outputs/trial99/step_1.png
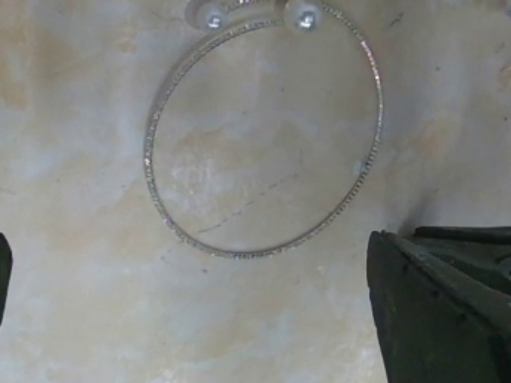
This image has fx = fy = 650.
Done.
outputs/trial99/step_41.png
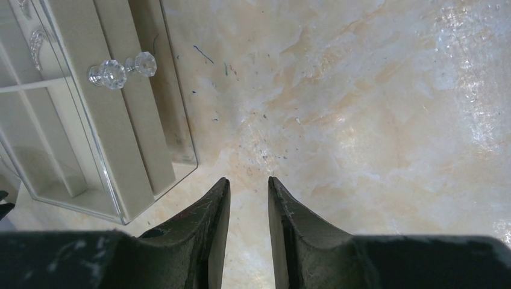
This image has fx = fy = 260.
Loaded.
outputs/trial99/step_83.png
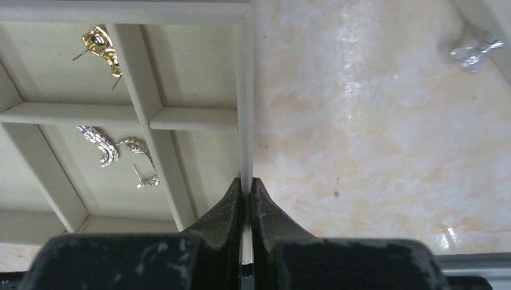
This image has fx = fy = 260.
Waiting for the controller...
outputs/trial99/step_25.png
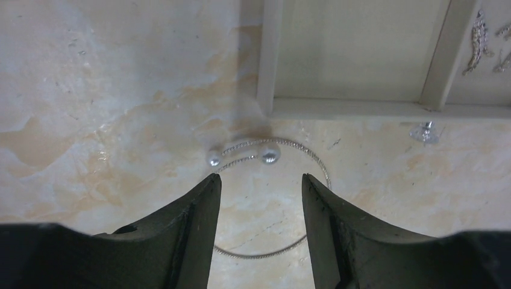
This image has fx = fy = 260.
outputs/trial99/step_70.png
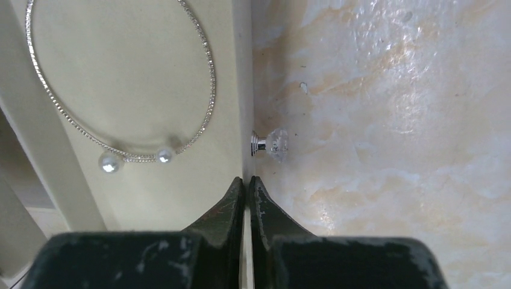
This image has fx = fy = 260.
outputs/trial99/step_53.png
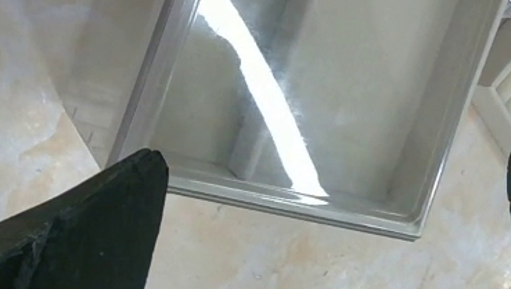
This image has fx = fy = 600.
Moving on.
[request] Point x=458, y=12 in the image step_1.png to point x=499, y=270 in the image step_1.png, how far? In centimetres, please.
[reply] Around 11.5 centimetres.
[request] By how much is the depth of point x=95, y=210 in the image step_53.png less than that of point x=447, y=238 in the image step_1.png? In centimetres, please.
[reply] 19.0 centimetres.
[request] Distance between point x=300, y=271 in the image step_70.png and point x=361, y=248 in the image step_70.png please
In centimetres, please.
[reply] Around 0.8 centimetres.
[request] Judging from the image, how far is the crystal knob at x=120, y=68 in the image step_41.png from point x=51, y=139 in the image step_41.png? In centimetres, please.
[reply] Around 10.9 centimetres.
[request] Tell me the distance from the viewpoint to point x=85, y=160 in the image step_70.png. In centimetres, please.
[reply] Around 18.3 centimetres.
